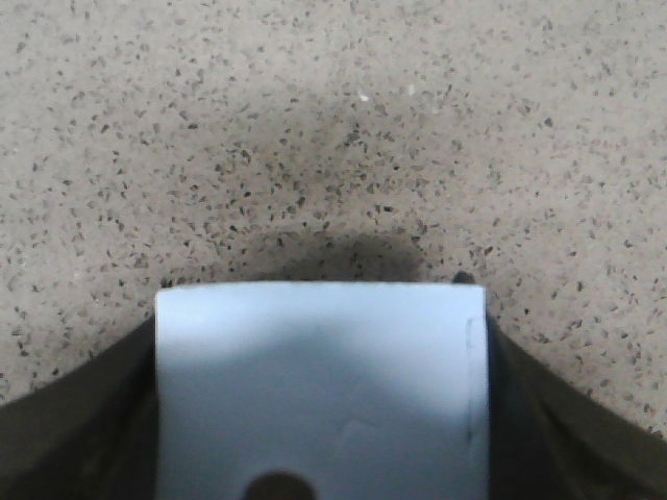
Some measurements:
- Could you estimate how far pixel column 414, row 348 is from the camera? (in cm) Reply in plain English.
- Maybe 9 centimetres.
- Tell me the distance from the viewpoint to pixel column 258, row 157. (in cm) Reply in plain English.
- The depth is 16 centimetres.
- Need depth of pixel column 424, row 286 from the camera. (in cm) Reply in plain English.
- The depth is 9 centimetres.
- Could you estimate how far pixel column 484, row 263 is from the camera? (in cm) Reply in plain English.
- It's roughly 16 centimetres from the lens.
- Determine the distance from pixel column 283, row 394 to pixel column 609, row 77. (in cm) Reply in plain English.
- Roughly 15 centimetres in a straight line.
